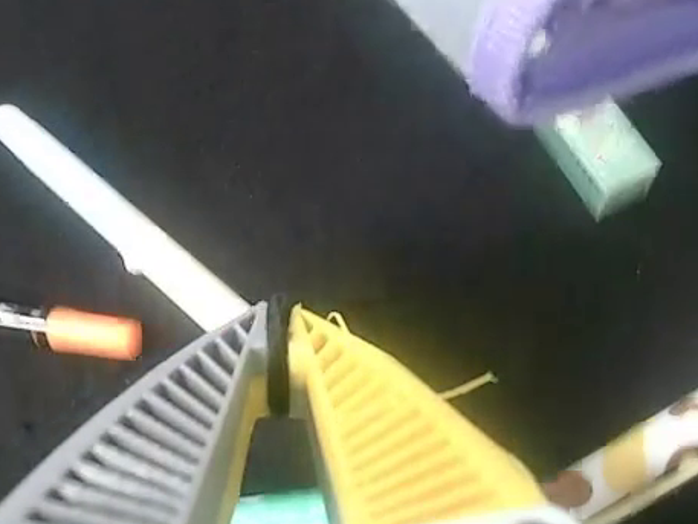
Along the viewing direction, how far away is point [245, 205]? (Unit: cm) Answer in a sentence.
Point [245, 205] sits 23.3 centimeters from the camera.
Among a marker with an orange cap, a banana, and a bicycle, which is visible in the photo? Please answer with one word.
Marker
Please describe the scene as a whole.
A gripper with one grey finger and one yellow finger extends over a dark surface, with a dark object between its fingertips. Around it lie a long white object, an orange-ended item, a pale green block and a purple object near the top edge. A white item with brown and yellowish patches is partly visible at the lower right.
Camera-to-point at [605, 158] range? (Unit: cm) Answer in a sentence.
The z-distance from the camera to the point at [605, 158] is 19.9 centimeters.
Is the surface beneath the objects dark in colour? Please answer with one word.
Yes
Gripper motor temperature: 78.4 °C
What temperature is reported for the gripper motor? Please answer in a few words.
78.4 °C
